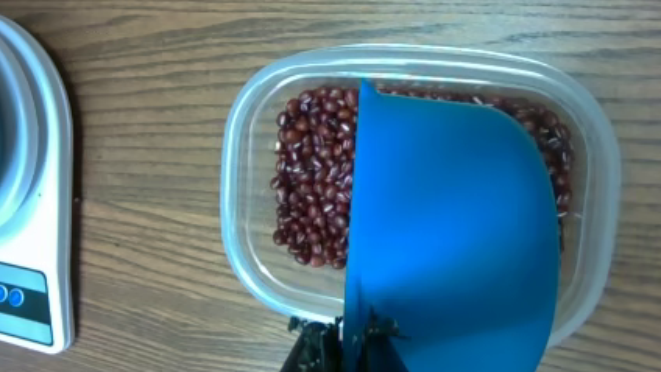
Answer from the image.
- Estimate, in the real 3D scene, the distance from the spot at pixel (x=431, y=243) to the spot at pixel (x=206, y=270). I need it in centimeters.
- 24.1 centimeters
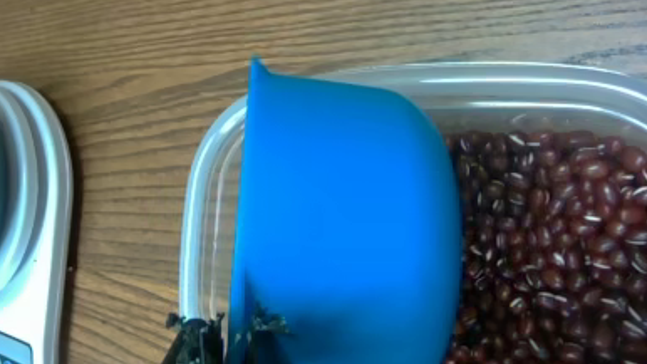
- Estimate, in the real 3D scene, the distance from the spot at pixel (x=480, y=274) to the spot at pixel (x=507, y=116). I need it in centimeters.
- 5.8 centimeters
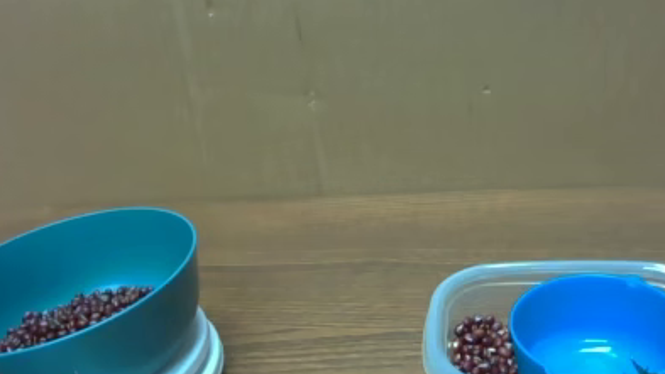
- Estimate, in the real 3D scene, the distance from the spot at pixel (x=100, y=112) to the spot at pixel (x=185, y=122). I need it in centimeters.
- 11.3 centimeters
